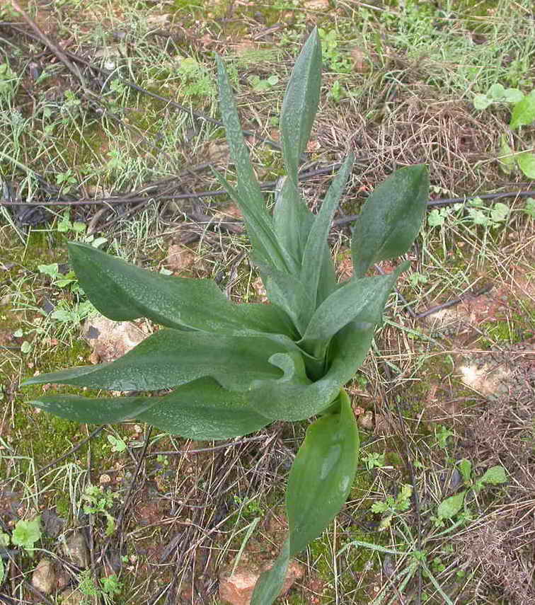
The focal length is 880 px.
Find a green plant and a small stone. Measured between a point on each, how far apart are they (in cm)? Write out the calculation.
Green plant: pixel (471, 486), depth ≈ 70.1 cm
Small stone: pixel (44, 577), depth ≈ 70.5 cm
Difference across the image ≈ 35.0 cm
Depth difference = 70.5 − 70.1 = 0.4 cm
Distance = √(difference across the image² + depth difference²) = √(35.0² + 0.4²) = 35.0 cm
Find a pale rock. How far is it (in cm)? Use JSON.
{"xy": [110, 338], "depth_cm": 76.1}
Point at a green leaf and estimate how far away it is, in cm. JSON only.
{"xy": [177, 364], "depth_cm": 56.0}
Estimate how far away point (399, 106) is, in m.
0.811
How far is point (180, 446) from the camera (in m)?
0.727
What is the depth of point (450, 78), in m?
0.821
